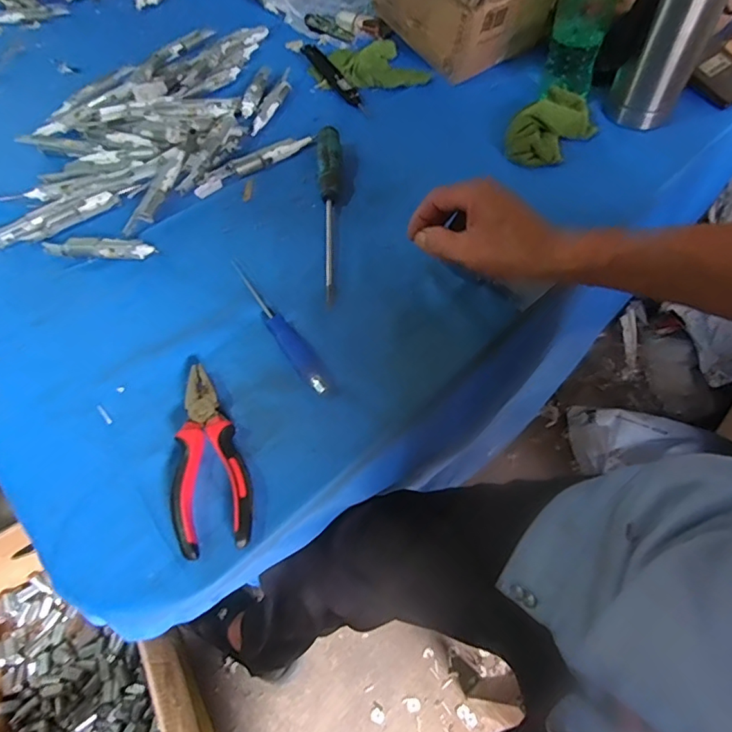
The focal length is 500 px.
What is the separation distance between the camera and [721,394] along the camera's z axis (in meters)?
0.99

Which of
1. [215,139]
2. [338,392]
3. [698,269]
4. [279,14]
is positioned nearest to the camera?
[698,269]

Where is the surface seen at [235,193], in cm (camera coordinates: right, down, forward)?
(-15.0, -19.9, 57.8)

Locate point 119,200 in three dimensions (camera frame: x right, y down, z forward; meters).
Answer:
(-0.281, -0.189, 0.571)

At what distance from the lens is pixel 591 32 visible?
22.31 inches

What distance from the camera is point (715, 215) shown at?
0.94 metres

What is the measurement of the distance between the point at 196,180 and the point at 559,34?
45.3 centimetres

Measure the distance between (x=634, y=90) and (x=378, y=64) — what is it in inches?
12.66

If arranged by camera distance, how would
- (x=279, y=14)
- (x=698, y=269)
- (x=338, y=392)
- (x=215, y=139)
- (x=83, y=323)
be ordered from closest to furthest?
(x=698, y=269)
(x=338, y=392)
(x=83, y=323)
(x=215, y=139)
(x=279, y=14)

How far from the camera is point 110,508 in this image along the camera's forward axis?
1.252 feet

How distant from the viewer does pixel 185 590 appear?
0.37 metres

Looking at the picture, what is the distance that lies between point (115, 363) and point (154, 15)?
69.6 centimetres

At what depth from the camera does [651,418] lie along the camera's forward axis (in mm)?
1048

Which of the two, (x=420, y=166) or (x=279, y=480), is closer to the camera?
(x=279, y=480)

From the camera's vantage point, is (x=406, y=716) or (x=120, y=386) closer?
(x=120, y=386)

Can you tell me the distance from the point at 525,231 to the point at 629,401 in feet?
2.80

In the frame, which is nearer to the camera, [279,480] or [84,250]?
[279,480]

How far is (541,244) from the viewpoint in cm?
38.4

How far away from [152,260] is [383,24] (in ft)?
1.64

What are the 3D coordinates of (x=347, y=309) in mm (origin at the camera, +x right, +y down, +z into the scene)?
(-18, -54, 483)

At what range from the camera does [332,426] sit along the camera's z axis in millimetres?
427

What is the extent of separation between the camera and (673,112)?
60.1cm

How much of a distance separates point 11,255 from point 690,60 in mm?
778
